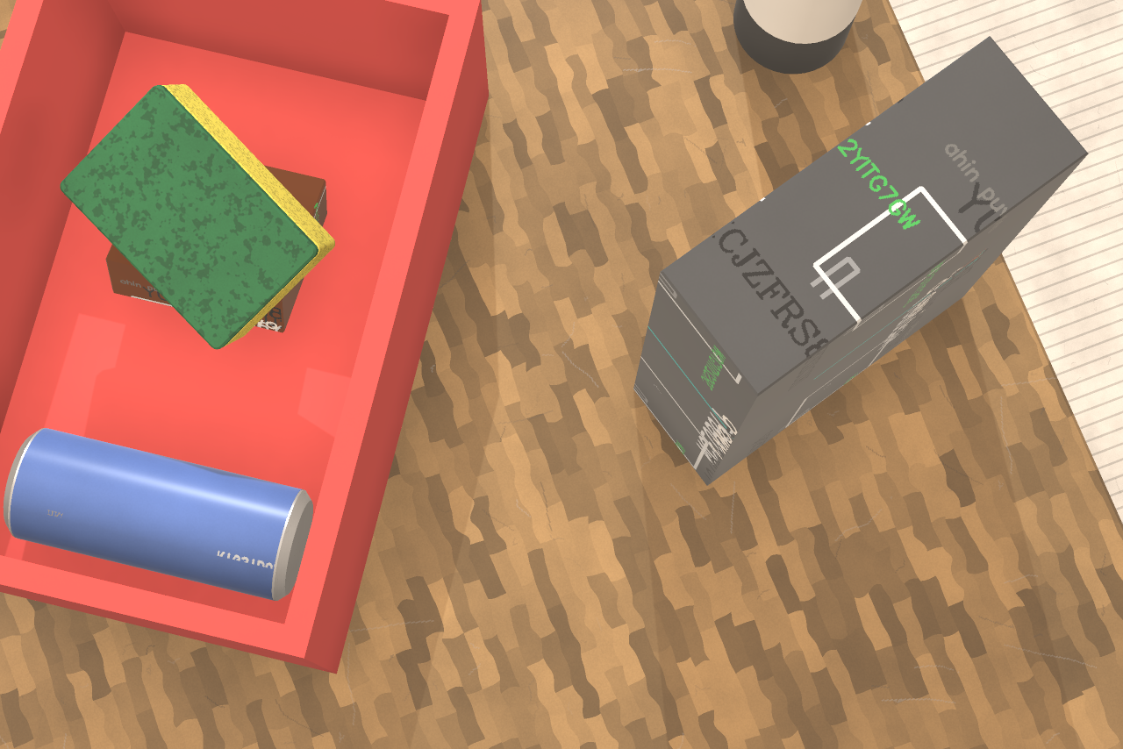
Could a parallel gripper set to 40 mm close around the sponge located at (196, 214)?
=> no
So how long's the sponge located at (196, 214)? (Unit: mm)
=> about 105 mm
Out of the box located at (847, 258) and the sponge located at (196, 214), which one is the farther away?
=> the sponge
